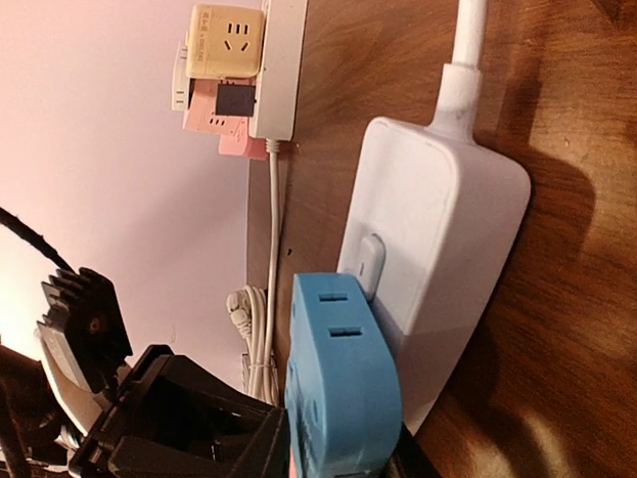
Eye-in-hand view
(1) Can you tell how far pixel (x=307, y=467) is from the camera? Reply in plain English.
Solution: That's 7.7 cm.
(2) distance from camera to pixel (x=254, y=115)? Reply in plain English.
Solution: Close to 27.6 cm.
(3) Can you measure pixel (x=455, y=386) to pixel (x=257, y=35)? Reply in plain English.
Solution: I'd say 26.4 cm.
